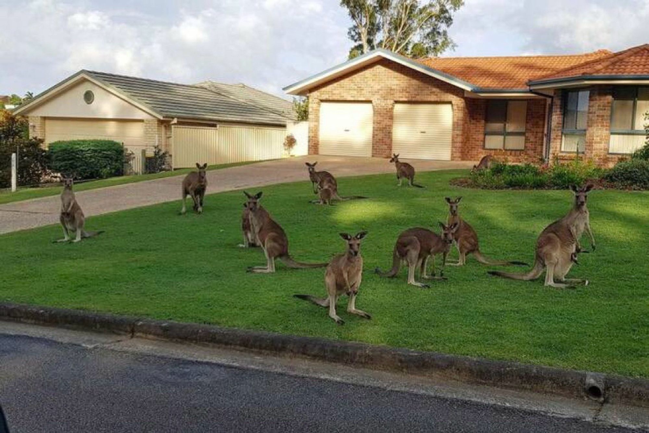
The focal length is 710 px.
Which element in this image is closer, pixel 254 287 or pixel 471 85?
pixel 254 287

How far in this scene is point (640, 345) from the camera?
20.2ft

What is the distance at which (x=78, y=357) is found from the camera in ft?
21.6

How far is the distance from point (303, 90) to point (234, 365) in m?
27.0

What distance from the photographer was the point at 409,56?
5084 centimetres

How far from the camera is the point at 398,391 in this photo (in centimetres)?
565

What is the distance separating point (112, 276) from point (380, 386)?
496cm

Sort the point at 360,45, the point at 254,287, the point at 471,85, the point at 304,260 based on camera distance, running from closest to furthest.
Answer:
the point at 254,287 < the point at 304,260 < the point at 471,85 < the point at 360,45

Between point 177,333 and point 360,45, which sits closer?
point 177,333

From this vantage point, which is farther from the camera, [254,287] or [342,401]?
[254,287]

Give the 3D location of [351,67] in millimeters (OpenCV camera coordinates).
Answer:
(1151, -6404, 30625)

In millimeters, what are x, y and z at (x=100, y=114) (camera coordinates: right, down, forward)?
(-10091, -4610, 32125)

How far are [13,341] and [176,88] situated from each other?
1187 inches

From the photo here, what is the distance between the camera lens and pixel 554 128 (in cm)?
2397

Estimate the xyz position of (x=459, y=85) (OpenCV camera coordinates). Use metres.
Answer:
(5.36, -5.17, 28.17)

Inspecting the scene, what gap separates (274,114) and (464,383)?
3627cm

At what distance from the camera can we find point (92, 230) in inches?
538

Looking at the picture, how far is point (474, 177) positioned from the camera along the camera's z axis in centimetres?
1906

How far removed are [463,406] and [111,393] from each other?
8.98 ft

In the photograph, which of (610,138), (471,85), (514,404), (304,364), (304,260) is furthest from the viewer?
(471,85)

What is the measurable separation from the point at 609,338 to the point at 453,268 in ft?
10.9

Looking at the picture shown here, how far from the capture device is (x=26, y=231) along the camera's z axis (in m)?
14.4

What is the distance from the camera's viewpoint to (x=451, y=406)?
5.32 metres
